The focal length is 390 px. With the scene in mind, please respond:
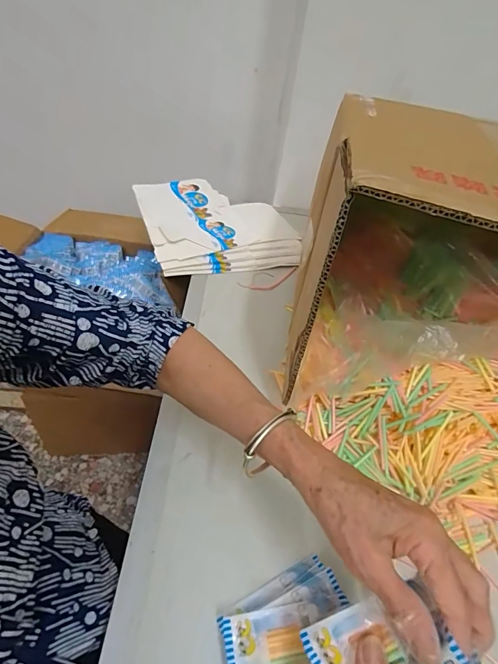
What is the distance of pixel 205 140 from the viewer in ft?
3.536

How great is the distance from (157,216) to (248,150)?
0.474 meters

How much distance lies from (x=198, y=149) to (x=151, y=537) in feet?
3.355

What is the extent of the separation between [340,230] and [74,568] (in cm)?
38.0

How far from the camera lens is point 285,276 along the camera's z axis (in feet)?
2.172

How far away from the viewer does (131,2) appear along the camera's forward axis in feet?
2.517

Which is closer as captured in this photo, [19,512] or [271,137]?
[19,512]

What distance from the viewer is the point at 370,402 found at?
451 mm

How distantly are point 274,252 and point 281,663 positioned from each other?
1.846 feet

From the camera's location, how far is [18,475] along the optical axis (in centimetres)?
29.9

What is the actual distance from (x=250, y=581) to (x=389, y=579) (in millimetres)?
157

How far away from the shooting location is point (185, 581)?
0.339 m

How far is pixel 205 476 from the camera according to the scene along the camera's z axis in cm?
40.2

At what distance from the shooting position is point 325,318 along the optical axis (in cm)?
48.7

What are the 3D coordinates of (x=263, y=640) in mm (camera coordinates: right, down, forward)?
(11, 236, 296)

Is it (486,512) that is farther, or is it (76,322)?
(486,512)

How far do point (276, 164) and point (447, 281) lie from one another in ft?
2.301

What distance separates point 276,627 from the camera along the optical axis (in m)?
0.306

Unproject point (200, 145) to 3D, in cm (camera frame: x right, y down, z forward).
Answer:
(-13.7, -52.3, 108.9)

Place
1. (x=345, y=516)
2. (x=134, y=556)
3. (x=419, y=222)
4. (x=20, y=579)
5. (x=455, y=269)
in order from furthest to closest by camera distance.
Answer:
(x=419, y=222) > (x=455, y=269) > (x=134, y=556) > (x=20, y=579) > (x=345, y=516)

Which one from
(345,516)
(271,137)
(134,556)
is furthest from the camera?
(271,137)

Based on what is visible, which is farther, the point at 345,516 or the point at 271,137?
the point at 271,137

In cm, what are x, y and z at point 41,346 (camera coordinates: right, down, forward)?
(-14.9, 1.0, 27.9)
